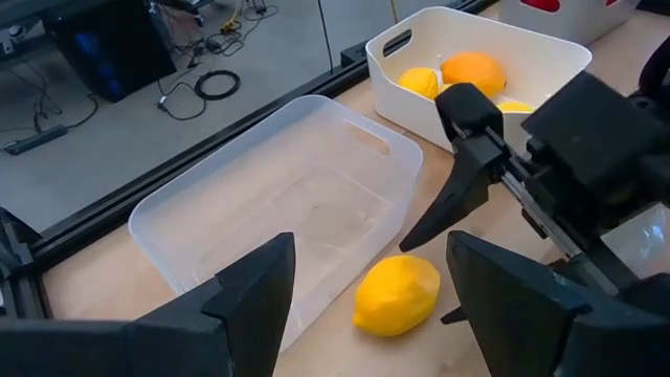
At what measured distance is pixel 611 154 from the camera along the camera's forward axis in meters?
0.14

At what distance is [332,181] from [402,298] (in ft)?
0.52

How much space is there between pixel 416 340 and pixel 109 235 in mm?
305

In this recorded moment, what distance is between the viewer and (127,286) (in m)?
0.30

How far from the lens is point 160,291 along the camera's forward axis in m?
0.29

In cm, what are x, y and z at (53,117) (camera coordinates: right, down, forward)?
(-167.3, -43.7, 198.0)

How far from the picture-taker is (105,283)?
30.0 centimetres

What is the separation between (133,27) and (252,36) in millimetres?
773

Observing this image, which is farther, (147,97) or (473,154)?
(147,97)

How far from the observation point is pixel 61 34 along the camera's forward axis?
5.620 feet

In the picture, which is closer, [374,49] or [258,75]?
[374,49]

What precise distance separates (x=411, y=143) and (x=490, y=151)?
0.07m

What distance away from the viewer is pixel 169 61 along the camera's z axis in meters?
2.13

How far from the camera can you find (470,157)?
0.20 metres

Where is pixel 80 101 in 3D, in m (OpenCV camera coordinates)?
(-1.582, -0.558, 2.063)

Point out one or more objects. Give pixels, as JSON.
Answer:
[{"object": "empty clear plastic tray", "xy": [283, 226]}]

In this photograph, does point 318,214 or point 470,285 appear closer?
point 470,285

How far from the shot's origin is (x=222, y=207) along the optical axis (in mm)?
345
